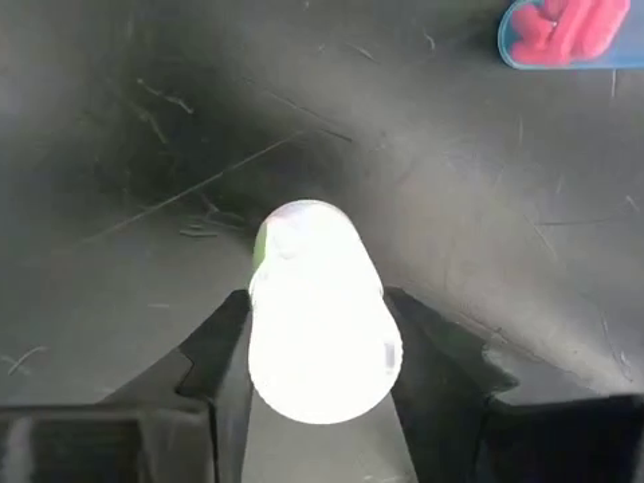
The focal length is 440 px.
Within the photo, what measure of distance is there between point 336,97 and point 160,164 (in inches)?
2.32

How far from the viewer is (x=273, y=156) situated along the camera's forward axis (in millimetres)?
139

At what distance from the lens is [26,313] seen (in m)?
0.14

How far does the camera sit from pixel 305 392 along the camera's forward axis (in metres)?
0.09

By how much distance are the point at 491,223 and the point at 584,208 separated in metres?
0.04

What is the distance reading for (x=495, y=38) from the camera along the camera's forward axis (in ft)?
0.47

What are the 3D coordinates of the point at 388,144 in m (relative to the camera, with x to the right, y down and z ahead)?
(0.021, -0.032, 0.145)

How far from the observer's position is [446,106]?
145 mm

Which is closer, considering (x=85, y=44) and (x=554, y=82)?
(x=85, y=44)

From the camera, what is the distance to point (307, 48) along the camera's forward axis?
0.429 ft

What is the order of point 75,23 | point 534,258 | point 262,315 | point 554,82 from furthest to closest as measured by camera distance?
point 534,258, point 554,82, point 75,23, point 262,315

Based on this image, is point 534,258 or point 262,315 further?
point 534,258

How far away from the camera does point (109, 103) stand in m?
0.12

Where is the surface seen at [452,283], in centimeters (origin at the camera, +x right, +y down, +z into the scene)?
(4.8, 1.6, 16.7)

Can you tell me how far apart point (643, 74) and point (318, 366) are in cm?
15.3

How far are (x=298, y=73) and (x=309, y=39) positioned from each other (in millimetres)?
10

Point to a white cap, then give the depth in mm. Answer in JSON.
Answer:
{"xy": [314, 315], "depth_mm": 84}

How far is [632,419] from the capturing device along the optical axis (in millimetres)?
41
